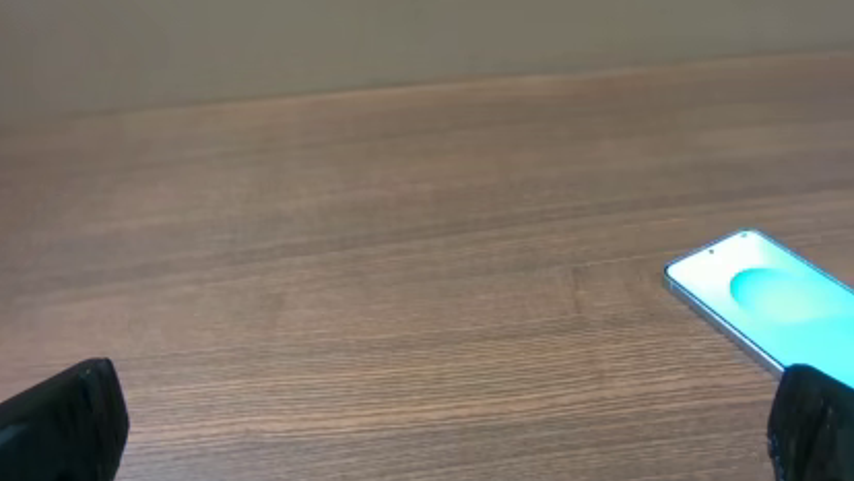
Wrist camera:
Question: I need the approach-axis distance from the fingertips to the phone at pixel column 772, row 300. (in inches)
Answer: About 8.0 in.

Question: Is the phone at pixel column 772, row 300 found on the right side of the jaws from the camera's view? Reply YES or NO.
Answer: YES.

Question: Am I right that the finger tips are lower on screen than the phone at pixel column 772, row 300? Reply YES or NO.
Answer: YES.

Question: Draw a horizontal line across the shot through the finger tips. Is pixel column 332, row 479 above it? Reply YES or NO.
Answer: NO.

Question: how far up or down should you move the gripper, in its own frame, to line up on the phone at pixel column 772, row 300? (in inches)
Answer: Down: 5.6 in.

